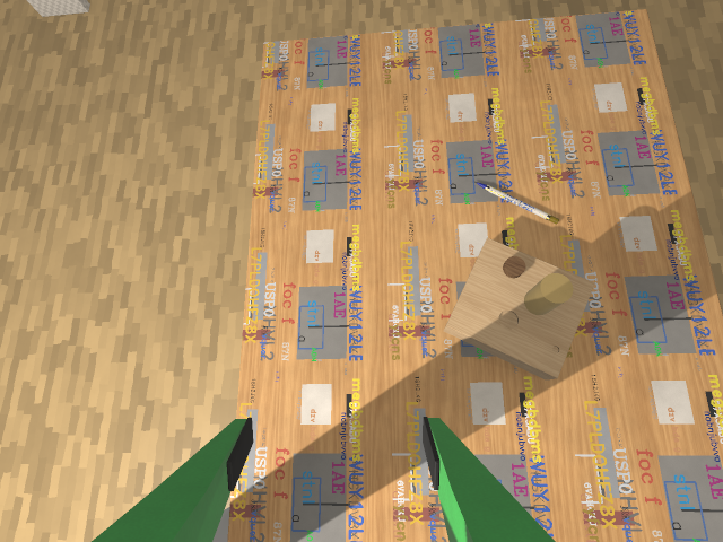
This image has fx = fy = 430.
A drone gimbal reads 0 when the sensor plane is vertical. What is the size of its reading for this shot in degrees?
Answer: 72
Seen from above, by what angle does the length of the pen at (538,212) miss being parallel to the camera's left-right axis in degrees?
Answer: 32
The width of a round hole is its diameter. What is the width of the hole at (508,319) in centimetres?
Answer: 2.3
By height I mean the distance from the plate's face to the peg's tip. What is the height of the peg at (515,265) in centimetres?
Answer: 1.1
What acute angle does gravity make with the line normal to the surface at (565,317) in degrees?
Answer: 0
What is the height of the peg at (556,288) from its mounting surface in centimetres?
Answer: 6.7
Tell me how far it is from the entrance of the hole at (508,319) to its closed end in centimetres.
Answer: 0.4
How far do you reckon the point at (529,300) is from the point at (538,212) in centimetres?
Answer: 15.1
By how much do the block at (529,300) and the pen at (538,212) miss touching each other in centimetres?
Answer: 7.3
